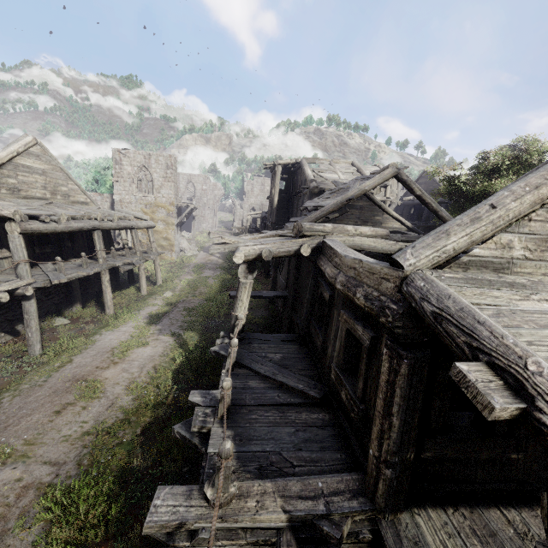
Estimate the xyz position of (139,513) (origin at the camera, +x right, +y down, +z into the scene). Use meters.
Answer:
(-2.57, 4.58, 5.25)

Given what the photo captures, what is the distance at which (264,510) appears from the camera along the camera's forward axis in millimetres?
3496

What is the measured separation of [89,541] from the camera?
4.66 meters

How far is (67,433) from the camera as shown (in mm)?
6781

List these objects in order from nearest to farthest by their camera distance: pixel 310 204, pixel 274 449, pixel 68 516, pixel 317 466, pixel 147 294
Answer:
1. pixel 317 466
2. pixel 274 449
3. pixel 68 516
4. pixel 310 204
5. pixel 147 294

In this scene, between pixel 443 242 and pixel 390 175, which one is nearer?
pixel 443 242

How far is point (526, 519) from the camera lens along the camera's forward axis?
144 inches

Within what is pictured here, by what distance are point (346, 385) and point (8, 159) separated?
16.5 meters

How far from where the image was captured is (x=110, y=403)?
7.94 metres

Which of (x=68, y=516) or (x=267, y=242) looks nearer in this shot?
(x=68, y=516)

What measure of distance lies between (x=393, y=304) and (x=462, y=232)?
1.26m

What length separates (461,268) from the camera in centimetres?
377

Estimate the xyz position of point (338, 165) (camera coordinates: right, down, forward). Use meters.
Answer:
(5.66, -9.48, 23.97)

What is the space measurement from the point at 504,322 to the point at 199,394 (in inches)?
209

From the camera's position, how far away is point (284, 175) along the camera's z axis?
29.2 meters

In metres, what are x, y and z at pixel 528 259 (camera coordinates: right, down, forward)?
(3.52, -0.20, 3.79)

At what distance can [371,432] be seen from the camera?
13.0 feet

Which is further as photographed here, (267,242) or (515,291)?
(267,242)

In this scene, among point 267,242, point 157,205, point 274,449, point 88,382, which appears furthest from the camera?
point 157,205

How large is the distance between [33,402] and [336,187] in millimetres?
16141

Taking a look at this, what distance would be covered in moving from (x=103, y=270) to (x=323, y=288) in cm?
1276

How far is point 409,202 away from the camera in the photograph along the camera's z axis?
104 ft

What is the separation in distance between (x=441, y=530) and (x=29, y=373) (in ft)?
38.9
